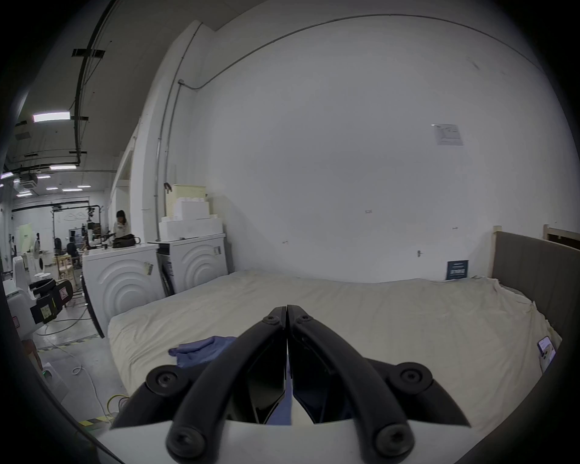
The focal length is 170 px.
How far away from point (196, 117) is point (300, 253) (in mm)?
2396

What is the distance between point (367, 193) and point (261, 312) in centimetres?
95.1

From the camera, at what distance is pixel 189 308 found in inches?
30.10

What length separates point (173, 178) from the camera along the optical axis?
1820 mm

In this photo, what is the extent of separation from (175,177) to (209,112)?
960 mm

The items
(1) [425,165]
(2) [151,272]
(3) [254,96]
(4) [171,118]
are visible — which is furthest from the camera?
(4) [171,118]

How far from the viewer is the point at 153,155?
152.8cm

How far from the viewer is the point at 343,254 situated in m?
1.16

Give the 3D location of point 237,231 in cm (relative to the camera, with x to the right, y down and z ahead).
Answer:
(-50.3, -0.8, 161.8)

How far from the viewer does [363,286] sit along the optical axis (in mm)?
962

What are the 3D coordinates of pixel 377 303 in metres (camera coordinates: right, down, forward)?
(0.424, 0.347, 0.725)

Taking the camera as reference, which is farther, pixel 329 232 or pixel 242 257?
pixel 242 257

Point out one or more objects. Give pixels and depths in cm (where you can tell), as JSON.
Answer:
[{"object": "phone", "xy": [545, 350]}, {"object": "grey headboard", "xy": [534, 277]}, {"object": "sleeve", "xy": [200, 350], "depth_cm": 45.9}]

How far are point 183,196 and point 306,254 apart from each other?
1212 mm

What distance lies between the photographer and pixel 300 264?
1326mm

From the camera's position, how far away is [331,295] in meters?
0.91

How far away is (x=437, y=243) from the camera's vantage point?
0.84 meters

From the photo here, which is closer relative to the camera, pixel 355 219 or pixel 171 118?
pixel 355 219
